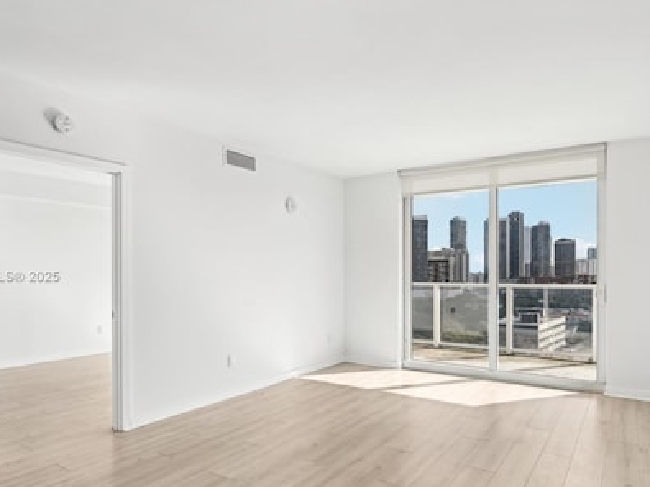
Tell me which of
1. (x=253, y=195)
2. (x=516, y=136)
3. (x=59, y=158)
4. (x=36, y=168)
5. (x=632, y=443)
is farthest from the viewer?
(x=36, y=168)

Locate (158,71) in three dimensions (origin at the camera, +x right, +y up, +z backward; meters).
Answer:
(-1.05, 1.09, -3.09)

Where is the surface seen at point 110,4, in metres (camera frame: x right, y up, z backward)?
(-1.01, 1.14, -2.36)

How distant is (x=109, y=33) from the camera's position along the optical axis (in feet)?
8.69

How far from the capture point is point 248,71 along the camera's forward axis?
3027mm

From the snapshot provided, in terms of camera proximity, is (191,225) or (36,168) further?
(36,168)

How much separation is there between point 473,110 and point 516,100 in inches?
13.7

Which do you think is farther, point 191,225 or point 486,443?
point 191,225

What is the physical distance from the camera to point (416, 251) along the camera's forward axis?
583cm

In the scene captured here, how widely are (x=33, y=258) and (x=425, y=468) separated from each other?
22.0 ft

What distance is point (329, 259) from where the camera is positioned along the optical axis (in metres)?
5.96

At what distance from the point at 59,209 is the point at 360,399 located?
5.75 metres

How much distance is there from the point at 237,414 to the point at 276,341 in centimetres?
122

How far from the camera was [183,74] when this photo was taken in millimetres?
3122

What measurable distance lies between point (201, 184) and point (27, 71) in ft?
5.03

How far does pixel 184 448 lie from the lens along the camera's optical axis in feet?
10.5

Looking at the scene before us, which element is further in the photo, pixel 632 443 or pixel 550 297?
pixel 550 297

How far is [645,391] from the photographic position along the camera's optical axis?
12.7 ft

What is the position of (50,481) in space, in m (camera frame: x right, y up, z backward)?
(-1.67, -1.48, -2.81)

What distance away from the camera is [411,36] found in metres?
2.48

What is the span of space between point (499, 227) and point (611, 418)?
2.43m

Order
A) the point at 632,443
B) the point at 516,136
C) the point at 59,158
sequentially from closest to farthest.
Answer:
the point at 632,443, the point at 59,158, the point at 516,136

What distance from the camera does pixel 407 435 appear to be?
3.27 metres
